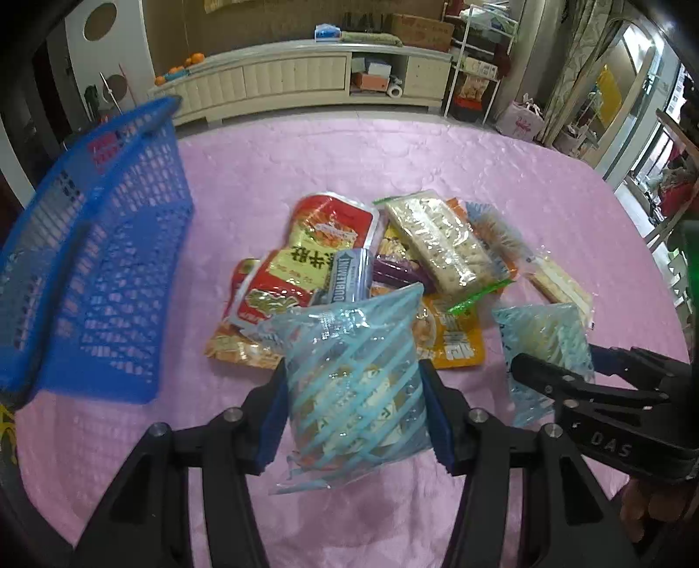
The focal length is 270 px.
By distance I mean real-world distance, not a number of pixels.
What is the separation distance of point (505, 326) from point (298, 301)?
14.6 centimetres

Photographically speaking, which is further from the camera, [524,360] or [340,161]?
[340,161]

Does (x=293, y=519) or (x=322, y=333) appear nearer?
(x=322, y=333)

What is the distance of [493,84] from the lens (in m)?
1.066

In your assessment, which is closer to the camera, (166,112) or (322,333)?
(322,333)

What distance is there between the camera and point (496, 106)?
1.207 m

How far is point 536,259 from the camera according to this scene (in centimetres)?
22.2

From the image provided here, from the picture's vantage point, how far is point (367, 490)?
0.450 feet

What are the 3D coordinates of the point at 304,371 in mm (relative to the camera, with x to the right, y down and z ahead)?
(-18, 29, 95)

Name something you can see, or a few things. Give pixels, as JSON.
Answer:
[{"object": "blue mesh basket", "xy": [96, 284]}, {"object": "blue-striped clear snack bag", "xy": [354, 406]}, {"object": "clear cracker pack", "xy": [555, 284]}]

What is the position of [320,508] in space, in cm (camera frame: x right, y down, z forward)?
(-2.1, 13.6, 12.9)

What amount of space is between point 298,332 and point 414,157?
0.974 ft

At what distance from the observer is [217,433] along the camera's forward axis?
0.063 meters

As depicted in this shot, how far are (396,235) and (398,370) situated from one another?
0.508 feet

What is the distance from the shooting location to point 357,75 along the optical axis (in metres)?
1.096

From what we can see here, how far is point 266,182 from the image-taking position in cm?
26.7

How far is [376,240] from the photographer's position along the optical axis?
233mm

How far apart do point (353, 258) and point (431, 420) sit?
0.138 metres
